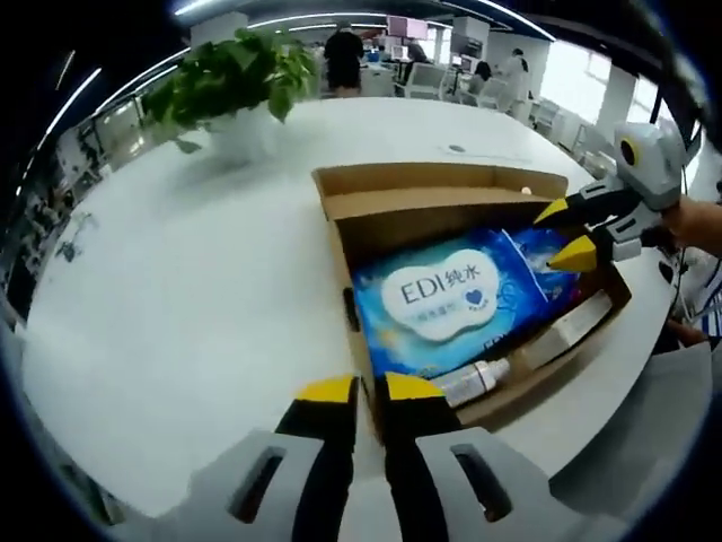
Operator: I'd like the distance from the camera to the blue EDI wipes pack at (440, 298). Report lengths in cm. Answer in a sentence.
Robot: The scene depth at the blue EDI wipes pack at (440, 298) is 19.2 cm.
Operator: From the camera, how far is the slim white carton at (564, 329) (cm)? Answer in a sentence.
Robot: The camera is separated from the slim white carton at (564, 329) by 14.6 cm.
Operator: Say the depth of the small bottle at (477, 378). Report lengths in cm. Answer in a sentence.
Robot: Relative to the camera, the small bottle at (477, 378) sits at a depth of 15.8 cm.
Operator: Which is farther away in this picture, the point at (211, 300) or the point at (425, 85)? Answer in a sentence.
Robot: Measured from the camera, the farther of the point at (211, 300) and the point at (425, 85) is the point at (425, 85).
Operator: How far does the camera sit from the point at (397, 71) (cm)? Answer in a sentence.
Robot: By my estimate, the point at (397, 71) is 214.9 cm from the camera.
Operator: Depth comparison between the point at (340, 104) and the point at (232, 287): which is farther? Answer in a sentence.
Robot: Looking at the point at (340, 104) and the point at (232, 287), the one further back is the point at (340, 104).
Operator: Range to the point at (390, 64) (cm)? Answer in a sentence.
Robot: The distance between the lens and the point at (390, 64) is 226.9 cm.
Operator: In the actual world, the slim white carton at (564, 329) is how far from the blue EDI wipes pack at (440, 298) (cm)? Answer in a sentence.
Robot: As the crow flies, the slim white carton at (564, 329) to the blue EDI wipes pack at (440, 298) is 11.7 cm.
